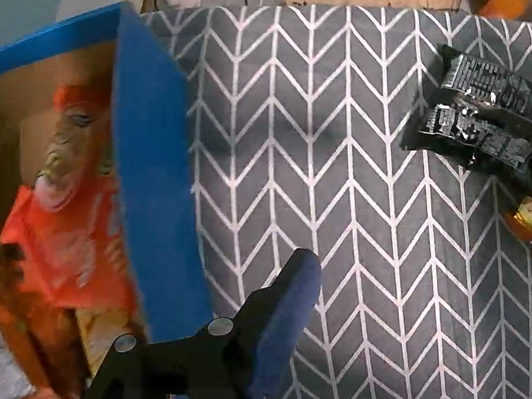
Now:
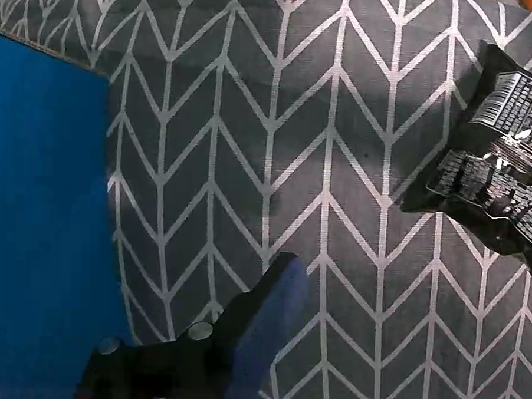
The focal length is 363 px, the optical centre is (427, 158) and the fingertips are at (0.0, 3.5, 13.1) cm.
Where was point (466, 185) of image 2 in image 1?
[442, 124]
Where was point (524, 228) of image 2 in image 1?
[486, 148]
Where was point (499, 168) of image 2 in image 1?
[462, 112]
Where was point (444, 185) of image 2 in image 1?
[429, 127]
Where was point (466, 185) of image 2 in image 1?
[442, 124]
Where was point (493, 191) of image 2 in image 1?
[460, 126]
